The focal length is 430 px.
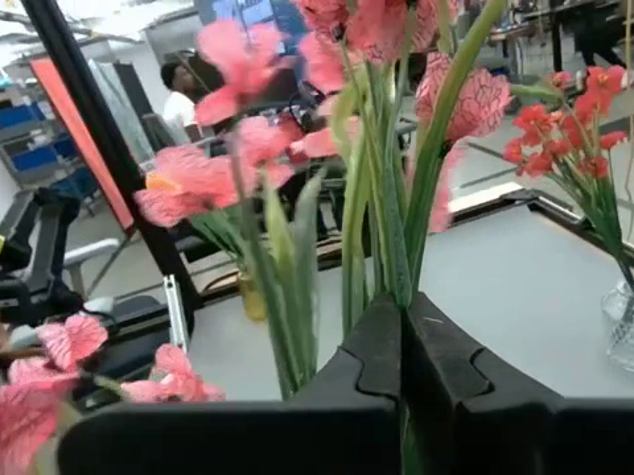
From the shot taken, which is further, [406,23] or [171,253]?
[171,253]

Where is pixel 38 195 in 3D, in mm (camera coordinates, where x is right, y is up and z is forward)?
(-590, 89, 966)

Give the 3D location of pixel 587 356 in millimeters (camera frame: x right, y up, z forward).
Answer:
(339, -151, 497)

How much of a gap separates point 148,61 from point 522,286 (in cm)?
472.7

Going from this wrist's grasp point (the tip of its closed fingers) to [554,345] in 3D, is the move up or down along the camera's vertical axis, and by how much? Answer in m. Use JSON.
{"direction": "down", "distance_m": 0.124}

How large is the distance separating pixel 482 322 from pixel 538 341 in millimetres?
86

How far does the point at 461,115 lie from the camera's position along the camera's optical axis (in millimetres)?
121

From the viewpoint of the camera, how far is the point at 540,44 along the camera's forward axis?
4.661 m

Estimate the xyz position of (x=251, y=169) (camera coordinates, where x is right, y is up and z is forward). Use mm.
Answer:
(-24, 25, 161)

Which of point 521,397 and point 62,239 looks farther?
point 62,239

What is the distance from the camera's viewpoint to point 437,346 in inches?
2.85

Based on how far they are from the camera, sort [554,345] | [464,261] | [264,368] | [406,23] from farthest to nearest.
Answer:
[464,261] > [264,368] > [554,345] > [406,23]

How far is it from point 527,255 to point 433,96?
71.6 centimetres

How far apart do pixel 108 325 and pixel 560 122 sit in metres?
0.920

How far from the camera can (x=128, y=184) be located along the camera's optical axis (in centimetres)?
77.7

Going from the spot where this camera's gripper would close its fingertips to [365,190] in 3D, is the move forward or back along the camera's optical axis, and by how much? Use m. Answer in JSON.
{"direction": "forward", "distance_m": 0.021}

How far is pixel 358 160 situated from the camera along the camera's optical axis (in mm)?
130

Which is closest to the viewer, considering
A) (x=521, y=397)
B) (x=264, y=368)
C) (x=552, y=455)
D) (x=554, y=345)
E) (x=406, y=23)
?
(x=552, y=455)

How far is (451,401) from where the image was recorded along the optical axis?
0.060 metres

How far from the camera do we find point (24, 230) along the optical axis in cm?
87.2

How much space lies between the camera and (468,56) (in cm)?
11.4

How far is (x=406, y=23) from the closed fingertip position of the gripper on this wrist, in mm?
79

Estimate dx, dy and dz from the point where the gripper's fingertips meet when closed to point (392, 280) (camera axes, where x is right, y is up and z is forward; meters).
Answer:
(-0.001, 0.008, 0.006)

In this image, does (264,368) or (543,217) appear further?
(543,217)

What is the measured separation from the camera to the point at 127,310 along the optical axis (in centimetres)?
102.2

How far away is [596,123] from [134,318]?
92.4 centimetres

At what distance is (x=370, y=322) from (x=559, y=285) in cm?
67.1
